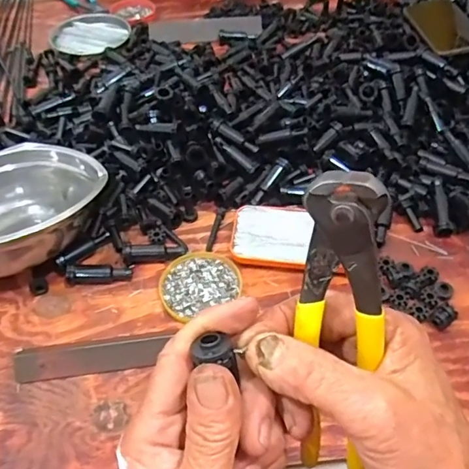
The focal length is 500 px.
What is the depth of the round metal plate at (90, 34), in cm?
87.1
